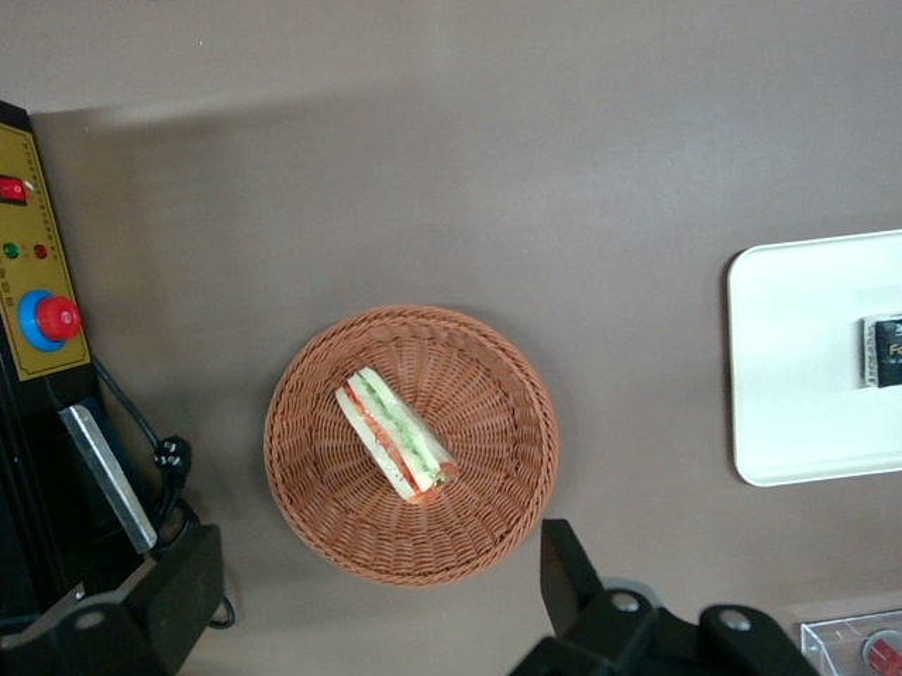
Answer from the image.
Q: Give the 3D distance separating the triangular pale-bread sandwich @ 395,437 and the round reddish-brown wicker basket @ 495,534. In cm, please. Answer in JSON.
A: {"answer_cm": 16.4}
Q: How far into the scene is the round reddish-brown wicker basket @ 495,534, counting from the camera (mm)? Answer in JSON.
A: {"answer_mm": 568}
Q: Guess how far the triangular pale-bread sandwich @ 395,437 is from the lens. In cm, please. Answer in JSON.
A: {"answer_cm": 50.0}
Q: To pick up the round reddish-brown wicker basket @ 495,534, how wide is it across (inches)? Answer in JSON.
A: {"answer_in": 11.4}
